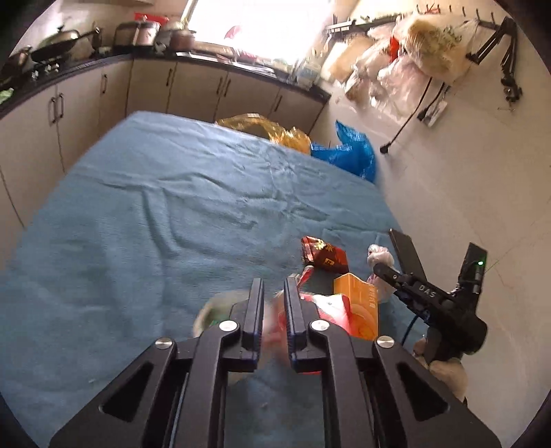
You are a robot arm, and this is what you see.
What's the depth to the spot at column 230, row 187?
Somewhere near 317 mm.
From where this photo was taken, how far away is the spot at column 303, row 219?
Roughly 335 mm from the viewpoint.
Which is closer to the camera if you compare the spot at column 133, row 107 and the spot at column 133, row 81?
The spot at column 133, row 81 is closer to the camera.
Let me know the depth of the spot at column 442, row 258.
It's 447 mm away.
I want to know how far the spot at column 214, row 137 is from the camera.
The spot at column 214, row 137 sits about 408 mm away.
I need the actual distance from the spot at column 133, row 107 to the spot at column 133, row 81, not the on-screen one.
My estimate is 204 mm.
